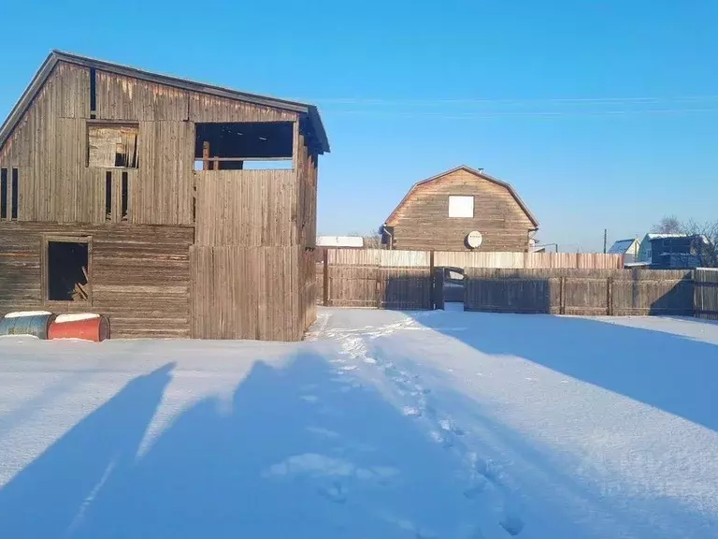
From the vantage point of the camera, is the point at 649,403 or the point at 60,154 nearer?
the point at 649,403

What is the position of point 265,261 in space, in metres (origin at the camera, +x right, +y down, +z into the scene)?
(-2.23, -0.19, 13.91)

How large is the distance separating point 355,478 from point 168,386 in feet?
14.5

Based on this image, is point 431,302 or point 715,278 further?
point 431,302

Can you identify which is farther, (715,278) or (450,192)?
(450,192)

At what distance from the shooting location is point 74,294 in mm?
16243

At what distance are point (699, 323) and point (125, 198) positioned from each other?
59.9ft

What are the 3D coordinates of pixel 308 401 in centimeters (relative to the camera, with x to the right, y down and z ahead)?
(-70, 183, 809)

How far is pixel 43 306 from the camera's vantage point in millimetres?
14315

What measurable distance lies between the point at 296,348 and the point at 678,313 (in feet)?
54.4

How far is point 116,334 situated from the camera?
14.2 metres

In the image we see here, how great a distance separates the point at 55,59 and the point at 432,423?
1269 centimetres

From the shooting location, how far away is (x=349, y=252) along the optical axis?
25325mm

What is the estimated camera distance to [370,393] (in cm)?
871

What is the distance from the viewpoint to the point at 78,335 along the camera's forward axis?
1351 cm

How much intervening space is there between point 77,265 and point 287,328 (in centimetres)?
899

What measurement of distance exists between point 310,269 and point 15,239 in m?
7.72

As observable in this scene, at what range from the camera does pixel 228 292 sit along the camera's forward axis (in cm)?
1399

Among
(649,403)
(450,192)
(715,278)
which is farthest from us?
(450,192)

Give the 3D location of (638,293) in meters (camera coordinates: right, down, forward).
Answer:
(10.70, 0.92, 22.64)

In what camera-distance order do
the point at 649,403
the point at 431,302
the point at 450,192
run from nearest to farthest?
the point at 649,403 < the point at 431,302 < the point at 450,192

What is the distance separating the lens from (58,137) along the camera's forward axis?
1424 centimetres

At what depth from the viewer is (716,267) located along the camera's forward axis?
1529 inches
